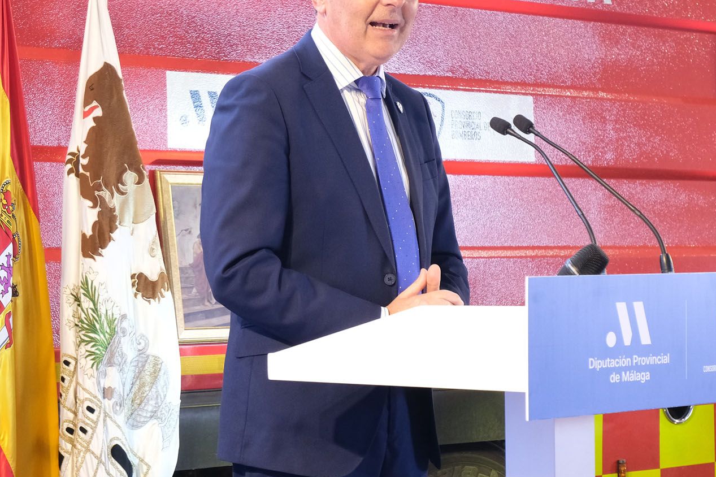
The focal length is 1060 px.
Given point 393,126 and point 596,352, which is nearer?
point 596,352

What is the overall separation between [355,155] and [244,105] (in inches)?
7.8

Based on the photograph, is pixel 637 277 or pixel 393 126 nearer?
pixel 637 277

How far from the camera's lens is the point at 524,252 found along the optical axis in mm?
3304

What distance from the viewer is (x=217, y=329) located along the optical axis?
272 centimetres

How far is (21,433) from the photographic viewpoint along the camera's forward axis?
2408mm

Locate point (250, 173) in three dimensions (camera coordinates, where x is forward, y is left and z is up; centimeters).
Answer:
(164, 17, 10)

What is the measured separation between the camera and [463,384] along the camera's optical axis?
113cm

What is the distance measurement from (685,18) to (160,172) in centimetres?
199

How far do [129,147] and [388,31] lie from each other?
2.99 feet

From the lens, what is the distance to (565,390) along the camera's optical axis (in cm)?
107

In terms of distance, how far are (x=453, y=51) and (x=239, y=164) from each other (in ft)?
5.38

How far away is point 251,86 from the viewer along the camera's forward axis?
5.67ft

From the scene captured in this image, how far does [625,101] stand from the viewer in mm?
3542

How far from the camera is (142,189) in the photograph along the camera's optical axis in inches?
100

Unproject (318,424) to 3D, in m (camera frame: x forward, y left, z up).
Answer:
(1.61, 0.06, -0.28)

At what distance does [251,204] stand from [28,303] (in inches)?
39.8

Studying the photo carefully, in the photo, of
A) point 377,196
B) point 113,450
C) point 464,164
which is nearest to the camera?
point 377,196

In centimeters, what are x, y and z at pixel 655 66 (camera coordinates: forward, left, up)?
(363, -101, 59)

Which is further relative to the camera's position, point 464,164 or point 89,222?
point 464,164

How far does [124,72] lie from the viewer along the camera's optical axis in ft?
8.66

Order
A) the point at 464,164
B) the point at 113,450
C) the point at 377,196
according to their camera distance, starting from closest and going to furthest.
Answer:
the point at 377,196
the point at 113,450
the point at 464,164

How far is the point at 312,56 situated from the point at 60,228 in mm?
1038
